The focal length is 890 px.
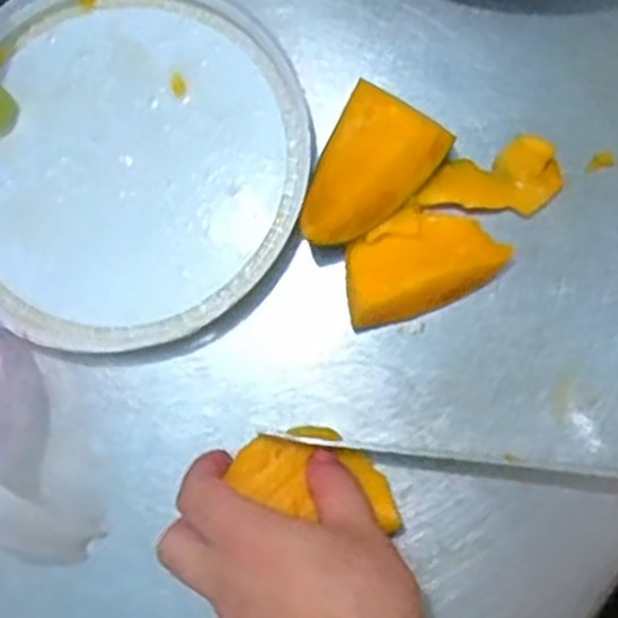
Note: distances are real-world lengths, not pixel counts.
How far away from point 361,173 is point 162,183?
0.369 ft

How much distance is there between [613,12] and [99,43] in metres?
0.286

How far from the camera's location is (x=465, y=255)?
44.8 centimetres

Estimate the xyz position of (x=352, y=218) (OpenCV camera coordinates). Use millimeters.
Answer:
(21, -45, 442)

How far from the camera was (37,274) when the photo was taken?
0.479m

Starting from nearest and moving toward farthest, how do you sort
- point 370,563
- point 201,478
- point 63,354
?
point 370,563 → point 201,478 → point 63,354

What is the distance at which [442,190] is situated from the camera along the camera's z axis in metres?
0.466

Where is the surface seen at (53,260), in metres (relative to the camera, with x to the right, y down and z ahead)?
(-0.136, -0.026, 0.481)

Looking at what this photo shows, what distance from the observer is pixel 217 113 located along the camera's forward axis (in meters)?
0.485

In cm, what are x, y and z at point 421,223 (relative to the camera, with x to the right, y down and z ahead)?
(5.8, -4.4, 45.8)

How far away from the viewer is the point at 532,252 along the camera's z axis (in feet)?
1.497

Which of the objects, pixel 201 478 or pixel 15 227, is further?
pixel 15 227

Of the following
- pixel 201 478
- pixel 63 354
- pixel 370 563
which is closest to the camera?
pixel 370 563

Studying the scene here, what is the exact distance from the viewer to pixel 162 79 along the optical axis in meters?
0.489

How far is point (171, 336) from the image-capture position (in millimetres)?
461

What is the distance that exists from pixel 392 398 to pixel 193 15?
23.7cm

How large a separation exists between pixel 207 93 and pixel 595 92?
21.1cm

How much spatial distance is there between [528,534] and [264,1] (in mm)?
316

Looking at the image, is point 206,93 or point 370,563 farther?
point 206,93

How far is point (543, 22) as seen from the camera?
483 mm

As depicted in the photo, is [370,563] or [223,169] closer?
[370,563]

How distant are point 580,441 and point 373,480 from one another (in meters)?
0.106

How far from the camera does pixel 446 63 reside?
0.484 m
